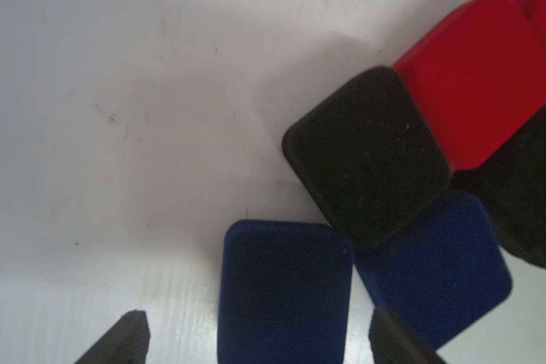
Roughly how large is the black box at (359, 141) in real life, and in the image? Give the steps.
Actual size ≈ 6.1 cm
Endpoints: (328, 96), (411, 218)
Apparent size = sqrt((411 - 328)^2 + (218 - 96)^2) = 148 px
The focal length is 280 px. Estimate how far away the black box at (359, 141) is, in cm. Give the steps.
Distance = focal length * actual size / apparent size = 280 * 6.1 / 148 = 11.5 cm
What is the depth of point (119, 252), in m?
0.129
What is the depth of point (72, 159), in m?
0.123
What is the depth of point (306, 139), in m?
0.114
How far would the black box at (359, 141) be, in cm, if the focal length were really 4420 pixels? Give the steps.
Distance = focal length * actual size / apparent size = 4420 * 6.1 / 148 = 182.2 cm
